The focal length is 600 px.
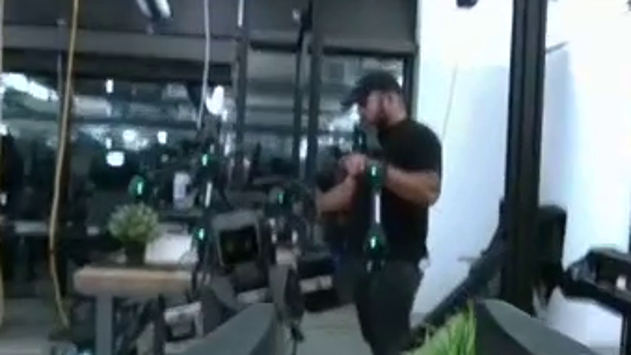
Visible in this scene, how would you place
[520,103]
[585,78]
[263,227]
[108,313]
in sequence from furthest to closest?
[585,78], [108,313], [520,103], [263,227]

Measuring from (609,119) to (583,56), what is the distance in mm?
427

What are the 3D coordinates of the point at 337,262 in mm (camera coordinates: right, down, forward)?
(25, 96, 666)

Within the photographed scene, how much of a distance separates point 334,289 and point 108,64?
4304mm

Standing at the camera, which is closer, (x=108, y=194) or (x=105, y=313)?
(x=105, y=313)

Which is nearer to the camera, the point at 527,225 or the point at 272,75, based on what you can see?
the point at 527,225

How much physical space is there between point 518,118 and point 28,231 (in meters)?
4.11

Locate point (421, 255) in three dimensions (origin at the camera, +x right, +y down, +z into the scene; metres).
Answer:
(0.425, 0.315, 2.392)

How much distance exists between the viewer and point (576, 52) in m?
3.56

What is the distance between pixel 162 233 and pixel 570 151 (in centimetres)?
240.4

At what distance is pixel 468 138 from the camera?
12.550 feet

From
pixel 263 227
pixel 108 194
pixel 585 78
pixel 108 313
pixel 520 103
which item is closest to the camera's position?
pixel 263 227

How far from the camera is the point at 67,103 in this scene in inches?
176.08

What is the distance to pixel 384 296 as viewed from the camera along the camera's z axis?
2.27m

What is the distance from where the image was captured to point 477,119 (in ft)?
12.55

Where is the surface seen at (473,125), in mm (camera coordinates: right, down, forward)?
(999, -323, 3824)

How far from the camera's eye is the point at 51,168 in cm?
443.1

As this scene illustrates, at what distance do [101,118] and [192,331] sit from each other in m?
4.22

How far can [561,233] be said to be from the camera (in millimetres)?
3443

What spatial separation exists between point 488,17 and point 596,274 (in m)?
3.43

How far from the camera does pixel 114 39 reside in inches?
178.70

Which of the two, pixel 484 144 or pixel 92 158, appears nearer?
pixel 484 144

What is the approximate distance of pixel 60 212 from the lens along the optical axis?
14.264 ft
